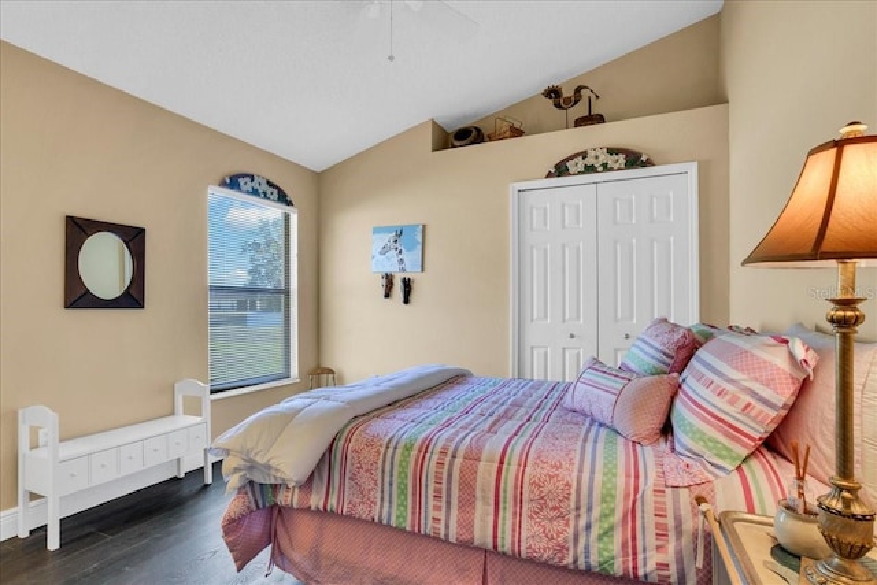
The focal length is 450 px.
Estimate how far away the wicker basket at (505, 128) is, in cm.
397.5
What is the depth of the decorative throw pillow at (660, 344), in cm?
188.0
